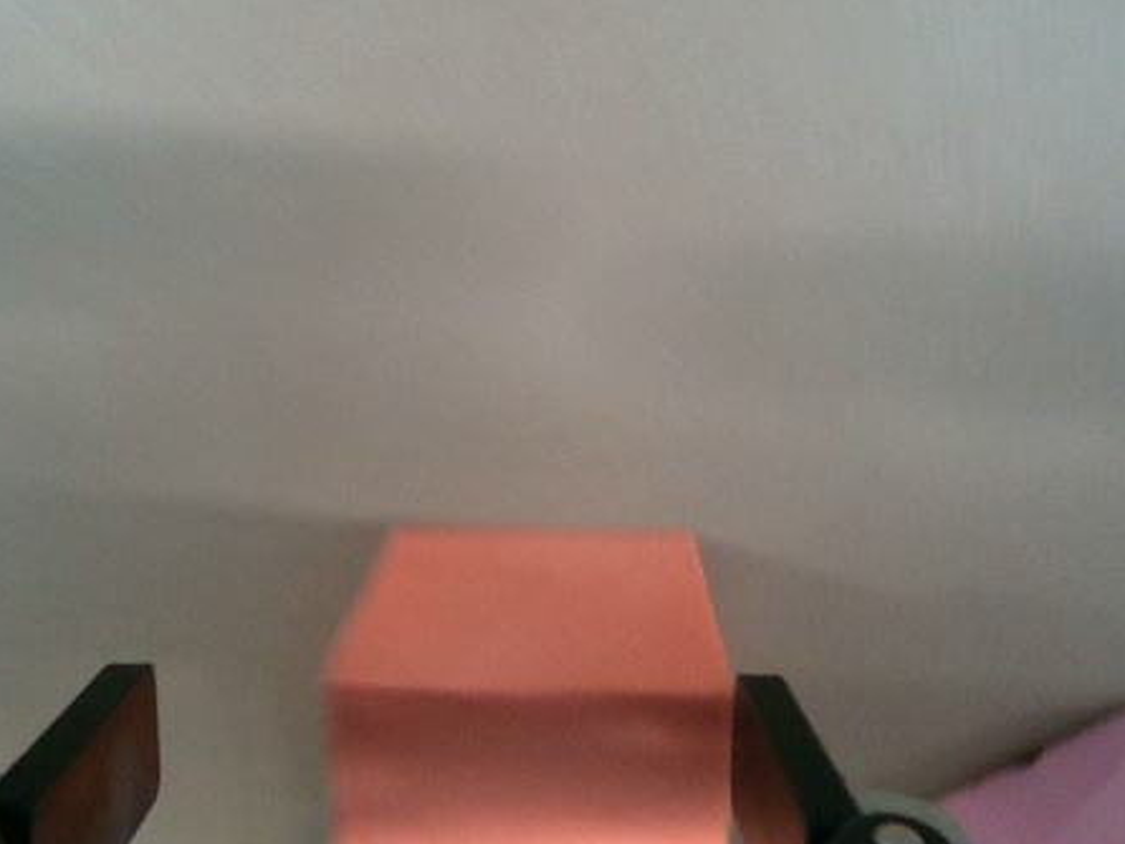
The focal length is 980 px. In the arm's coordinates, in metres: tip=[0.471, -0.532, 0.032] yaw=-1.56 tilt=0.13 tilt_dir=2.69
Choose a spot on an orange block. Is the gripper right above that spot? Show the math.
Orange block: pixel (527, 734)
Going straight down, the gripper lands at: (447, 722)
Error right in the picture ≈ 0.014 m
Error up in the picture ≈ 0.009 m
Picture right, in the arm's axes = (cos(yaw), sin(yaw)) = (cos(-1.56), sin(-1.56)) = (0.011, -1.000)
Picture up, in the arm's axes = (-sin(yaw), cos(yaw)) = (1.000, 0.011)
Move = error right * picture right + error up * picture up = 0.014 * (0.011, -1.000) + 0.009 * (1.000, 0.011) = (0.009, -0.014) m
New position = tip + move = (0.471, -0.532) + (0.009, -0.014) = (0.480, -0.546) m
Distance to move = sqrt(0.009^2 + (-0.014)^2) = 0.017 m
Lined up (within 0.02 m)? 0.017 < 0.02, so yes
